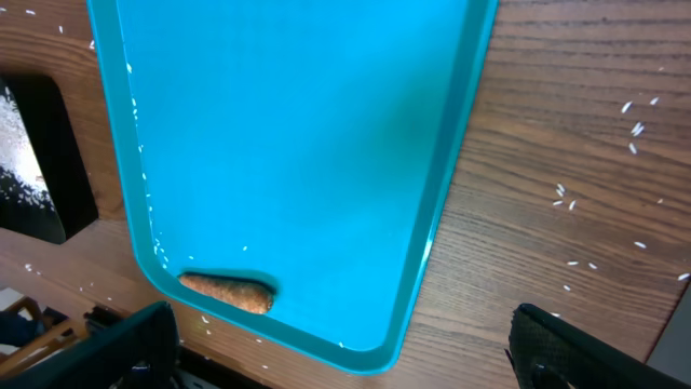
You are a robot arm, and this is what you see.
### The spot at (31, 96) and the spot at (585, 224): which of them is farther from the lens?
the spot at (31, 96)

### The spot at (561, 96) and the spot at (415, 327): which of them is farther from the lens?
the spot at (415, 327)

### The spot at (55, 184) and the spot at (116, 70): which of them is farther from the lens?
the spot at (55, 184)

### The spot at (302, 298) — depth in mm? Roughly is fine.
340 mm

